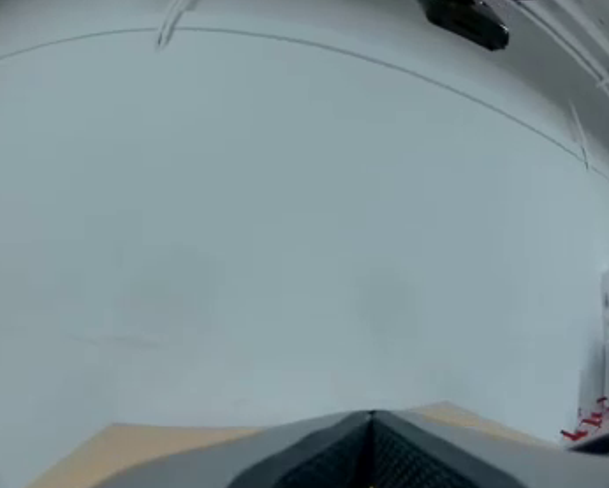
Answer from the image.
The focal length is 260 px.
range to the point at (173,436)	487mm
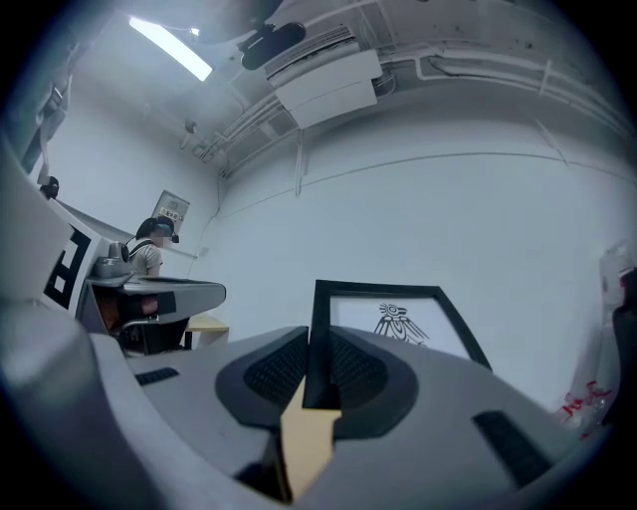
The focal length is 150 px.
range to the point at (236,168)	1967mm
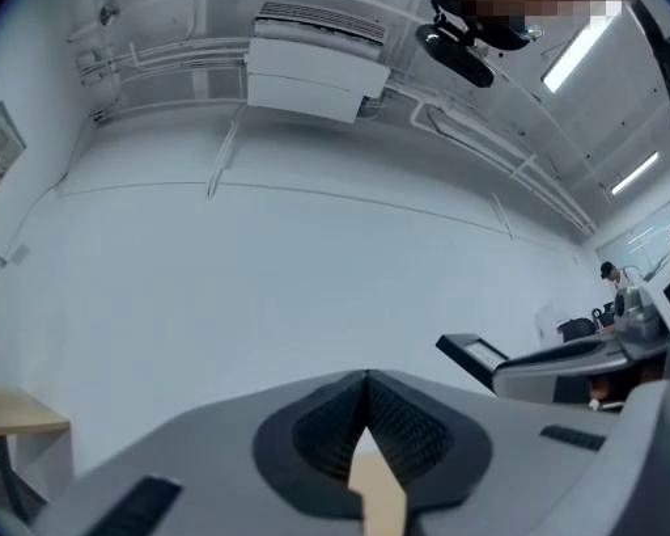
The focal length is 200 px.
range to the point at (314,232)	962mm
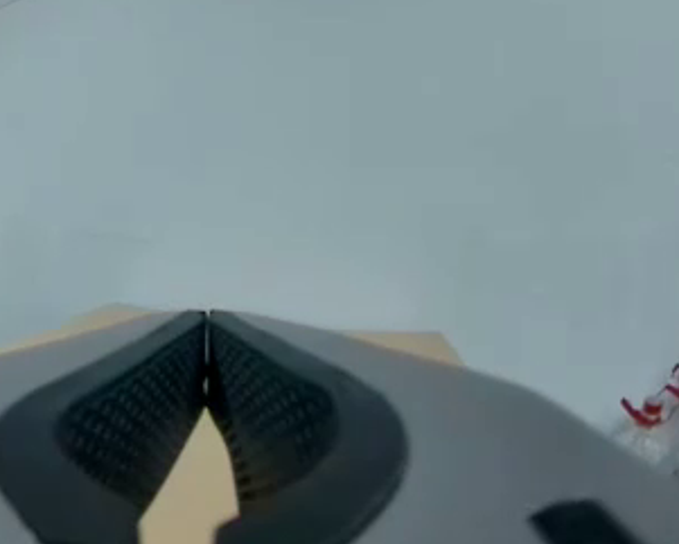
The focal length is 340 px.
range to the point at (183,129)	829mm
